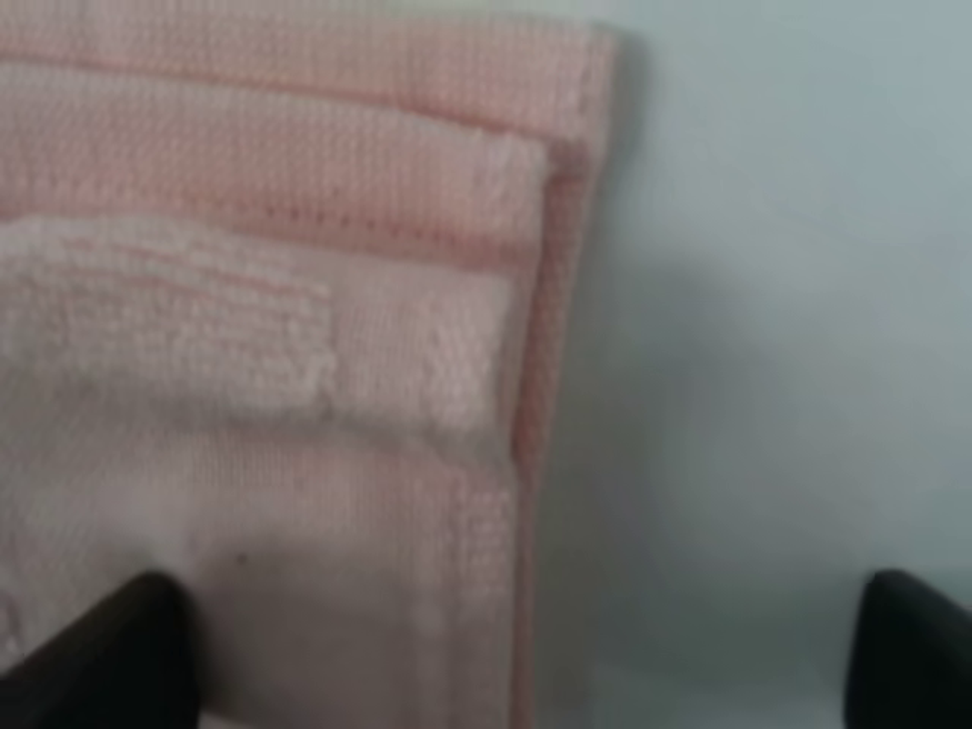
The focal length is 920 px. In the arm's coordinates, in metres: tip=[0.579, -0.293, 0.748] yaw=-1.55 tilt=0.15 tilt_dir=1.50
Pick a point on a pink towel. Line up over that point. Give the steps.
Pink towel: pixel (532, 79)
Spot straight below the gripper: (509, 599)
Offset right in the picture ≈ -0.001 m
Offset up in the picture ≈ 0.063 m
Picture right, in the arm's axes = (cos(yaw), sin(yaw)) = (cos(-1.55), sin(-1.55)) = (0.021, -1.000)
Picture up, in the arm's axes = (-sin(yaw), cos(yaw)) = (1.000, 0.021)
Move = offset right * picture right + offset up * picture up = -0.001 * (0.021, -1.000) + 0.063 * (1.000, 0.021) = (0.063, 0.002) m
Goal = tip + move = (0.579, -0.293) + (0.063, 0.002) = (0.642, -0.291) m
Length of the move = sqrt(0.063^2 + 0.002^2) = 0.063 m
Lined up already (within 0.02 m)? 0.063 >= 0.02, so no
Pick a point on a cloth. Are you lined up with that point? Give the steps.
Cloth: pixel (217, 105)
Spot straight below the gripper: (509, 599)
Offset right in the picture ≈ -0.037 m
Offset up in the picture ≈ 0.060 m
Picture right, in the arm's axes = (cos(yaw), sin(yaw)) = (cos(-1.55), sin(-1.55)) = (0.021, -1.000)
Picture up, in the arm's axes = (-sin(yaw), cos(yaw)) = (1.000, 0.021)
Move = offset right * picture right + offset up * picture up = -0.037 * (0.021, -1.000) + 0.060 * (1.000, 0.021) = (0.059, 0.038) m
Goal = tip + move = (0.579, -0.293) + (0.059, 0.038) = (0.638, -0.255) m
Length of the move = sqrt(0.059^2 + 0.038^2) = 0.070 m
Lined up (within 0.02 m)? 0.070 >= 0.02, so no
